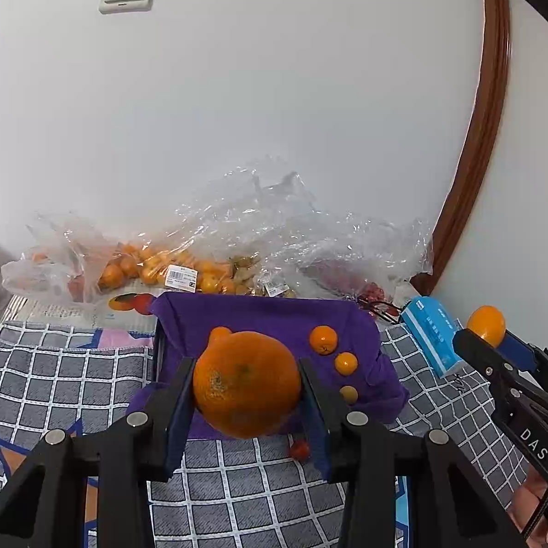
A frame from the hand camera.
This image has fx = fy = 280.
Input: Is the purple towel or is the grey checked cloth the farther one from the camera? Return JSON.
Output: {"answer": "purple towel"}
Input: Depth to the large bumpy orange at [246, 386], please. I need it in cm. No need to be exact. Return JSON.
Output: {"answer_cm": 9}
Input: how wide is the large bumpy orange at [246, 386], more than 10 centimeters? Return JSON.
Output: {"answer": false}
